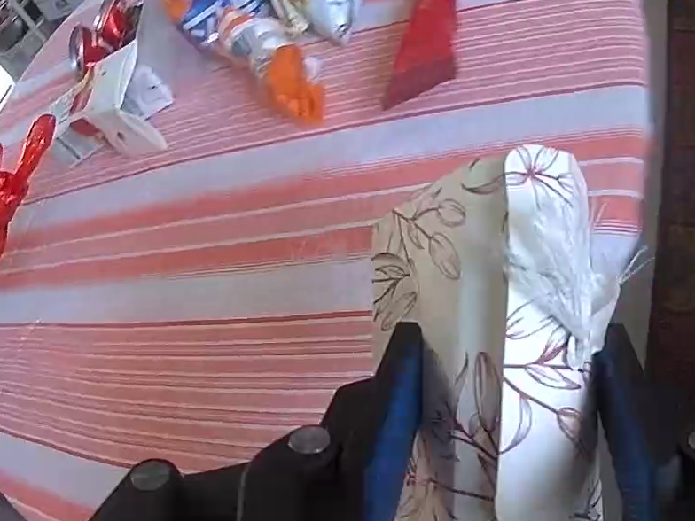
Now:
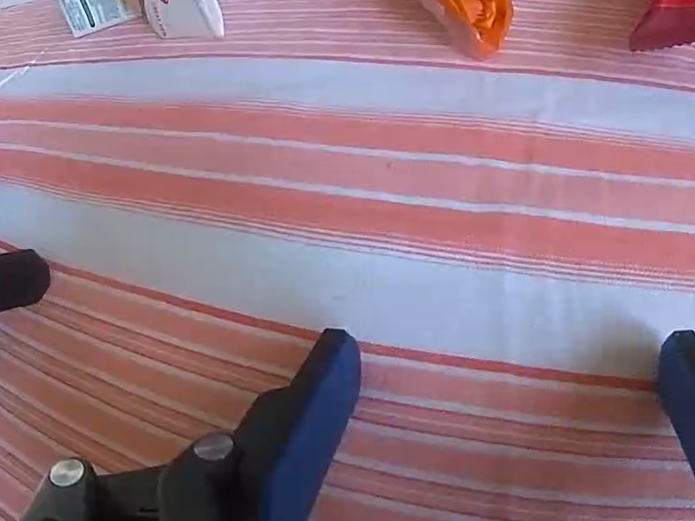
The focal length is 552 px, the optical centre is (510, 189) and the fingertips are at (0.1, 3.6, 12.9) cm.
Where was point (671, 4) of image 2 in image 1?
[403, 69]
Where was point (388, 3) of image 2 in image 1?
[256, 95]
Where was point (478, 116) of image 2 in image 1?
[313, 171]
